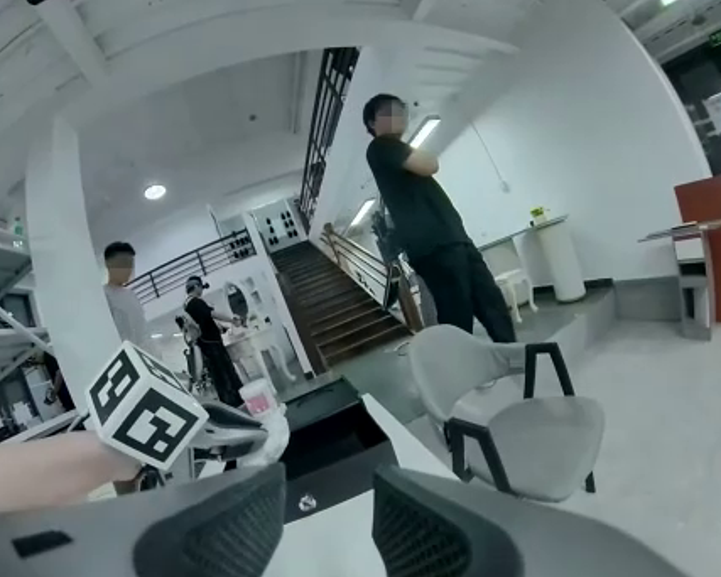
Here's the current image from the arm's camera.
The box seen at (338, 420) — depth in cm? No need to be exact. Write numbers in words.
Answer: thirty-seven centimetres
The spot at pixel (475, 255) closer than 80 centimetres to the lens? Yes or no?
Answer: no
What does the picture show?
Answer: A tilted wide-angle view of a white-walled indoor space with a staircase, a few people, an empty chair, and a hand-held cube with black-and-white markers near the gripper.
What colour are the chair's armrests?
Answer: Black
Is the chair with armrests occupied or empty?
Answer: Empty
